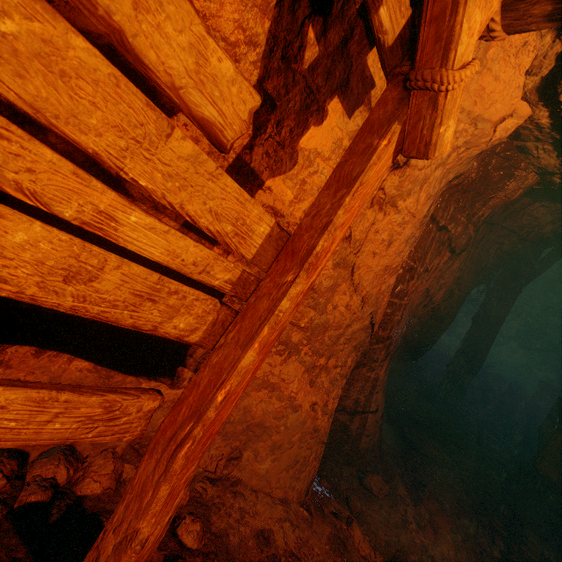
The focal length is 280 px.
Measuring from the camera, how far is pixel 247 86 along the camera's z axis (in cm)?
103

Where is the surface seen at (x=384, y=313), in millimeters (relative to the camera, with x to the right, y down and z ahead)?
(1239, 396, 3375)

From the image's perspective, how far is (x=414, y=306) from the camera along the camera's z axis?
13.5 ft

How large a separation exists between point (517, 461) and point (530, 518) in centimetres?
132

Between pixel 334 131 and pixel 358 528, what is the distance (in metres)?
3.60

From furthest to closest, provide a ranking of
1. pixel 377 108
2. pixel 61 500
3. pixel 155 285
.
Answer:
pixel 61 500 > pixel 377 108 > pixel 155 285

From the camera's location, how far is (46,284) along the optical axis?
88 centimetres

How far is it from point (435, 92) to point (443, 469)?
5.38 m

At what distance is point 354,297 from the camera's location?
2.93 metres

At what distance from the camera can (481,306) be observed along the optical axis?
20.2 feet

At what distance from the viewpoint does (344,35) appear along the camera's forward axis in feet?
5.44

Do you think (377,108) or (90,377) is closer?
(377,108)

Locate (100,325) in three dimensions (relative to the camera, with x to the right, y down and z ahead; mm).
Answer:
(-1131, 278, 1761)

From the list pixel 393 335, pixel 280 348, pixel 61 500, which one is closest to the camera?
pixel 61 500

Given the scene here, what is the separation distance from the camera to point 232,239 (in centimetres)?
127

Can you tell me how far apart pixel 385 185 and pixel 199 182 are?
1906 mm

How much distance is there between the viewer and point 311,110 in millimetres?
1791

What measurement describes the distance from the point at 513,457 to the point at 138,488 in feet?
22.3

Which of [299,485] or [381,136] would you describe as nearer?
[381,136]

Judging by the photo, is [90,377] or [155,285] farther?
[90,377]

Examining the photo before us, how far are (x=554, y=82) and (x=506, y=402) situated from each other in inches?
317

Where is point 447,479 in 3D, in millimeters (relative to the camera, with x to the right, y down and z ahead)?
(2556, 3042, 4316)

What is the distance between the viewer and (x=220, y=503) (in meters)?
2.24
